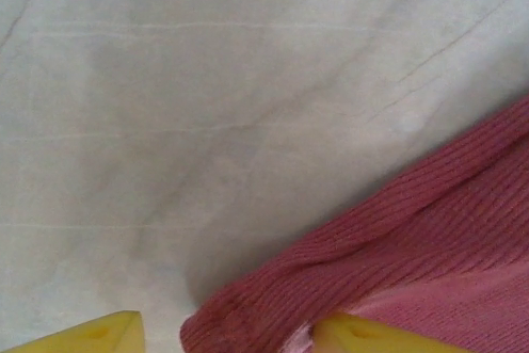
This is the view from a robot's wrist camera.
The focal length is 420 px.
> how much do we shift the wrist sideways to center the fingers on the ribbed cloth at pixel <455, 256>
4.7 centimeters to the right
